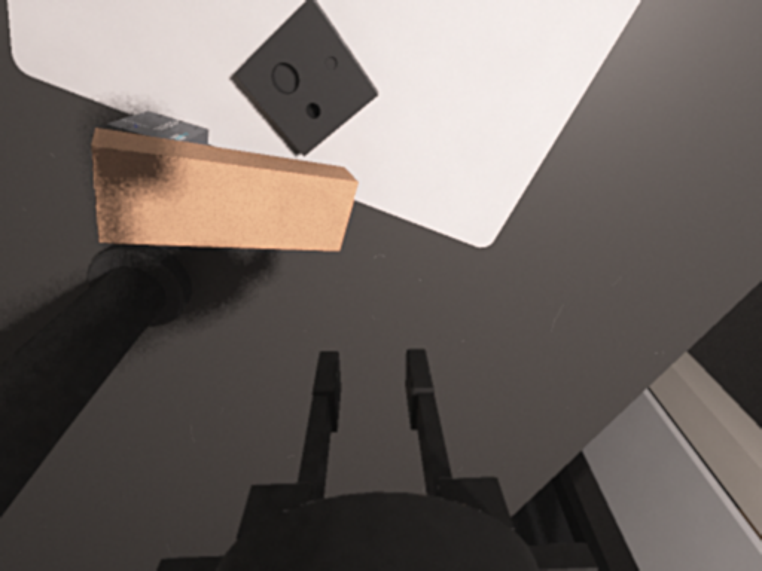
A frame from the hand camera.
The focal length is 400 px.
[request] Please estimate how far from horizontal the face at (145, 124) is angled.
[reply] 90 deg
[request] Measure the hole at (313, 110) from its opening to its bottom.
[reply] 2.0 centimetres
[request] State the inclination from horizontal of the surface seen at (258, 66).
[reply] 0 deg
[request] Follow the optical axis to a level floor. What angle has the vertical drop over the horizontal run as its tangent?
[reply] 58 deg
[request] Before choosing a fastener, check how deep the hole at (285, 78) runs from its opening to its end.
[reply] 1.1 centimetres
